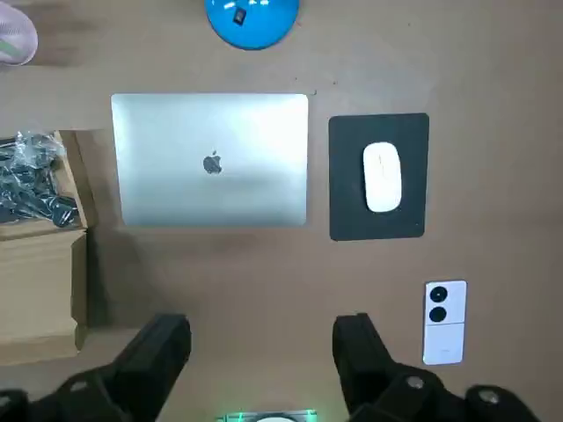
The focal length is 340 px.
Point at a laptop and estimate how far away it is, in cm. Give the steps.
Pixel: (206, 158)
Edges: (117, 160), (306, 160)
Apparent span = 306 - 117 = 189 px
Physical span ≈ 30.4 cm
Distance = focal length · physical span / apparent span = 340 · 30.4 / 189 = 54.7 cm
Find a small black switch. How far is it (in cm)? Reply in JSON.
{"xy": [239, 13], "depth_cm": 47.4}
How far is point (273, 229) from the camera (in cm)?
57.9
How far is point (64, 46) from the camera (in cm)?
51.1
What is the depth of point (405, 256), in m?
0.596
